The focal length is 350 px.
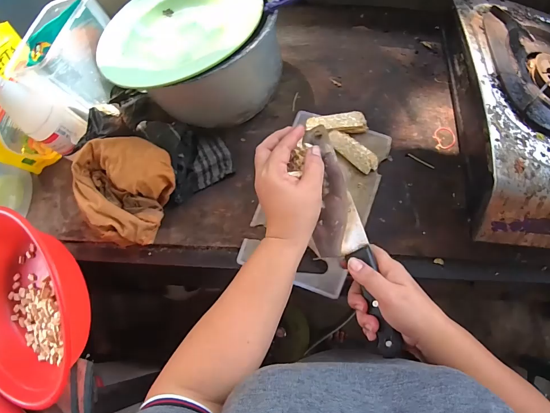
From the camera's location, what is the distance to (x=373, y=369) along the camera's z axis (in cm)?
26.5

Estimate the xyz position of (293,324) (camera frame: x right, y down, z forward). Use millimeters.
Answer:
(59, 373, 1060)

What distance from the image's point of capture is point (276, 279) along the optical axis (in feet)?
1.128

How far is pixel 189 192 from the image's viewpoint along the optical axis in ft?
1.614

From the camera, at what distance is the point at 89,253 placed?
0.509 m

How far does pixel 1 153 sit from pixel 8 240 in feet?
0.555

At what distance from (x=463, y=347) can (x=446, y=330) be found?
1.00 inches

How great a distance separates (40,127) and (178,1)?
11.07 inches

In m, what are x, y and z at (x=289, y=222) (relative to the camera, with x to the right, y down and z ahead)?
(0.015, 0.016, 0.354)

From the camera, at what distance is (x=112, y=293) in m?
1.193

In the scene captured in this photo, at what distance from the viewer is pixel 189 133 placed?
48.5 cm

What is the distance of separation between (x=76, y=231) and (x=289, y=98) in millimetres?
410

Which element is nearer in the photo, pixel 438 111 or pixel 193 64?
pixel 193 64

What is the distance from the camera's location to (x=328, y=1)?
1.918 feet

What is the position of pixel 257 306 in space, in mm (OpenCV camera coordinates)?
(-17, 97, 329)

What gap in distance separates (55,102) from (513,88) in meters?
0.632

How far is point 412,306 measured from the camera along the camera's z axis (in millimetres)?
304

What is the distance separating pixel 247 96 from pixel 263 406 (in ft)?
1.256

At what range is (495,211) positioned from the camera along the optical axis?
33.6 centimetres
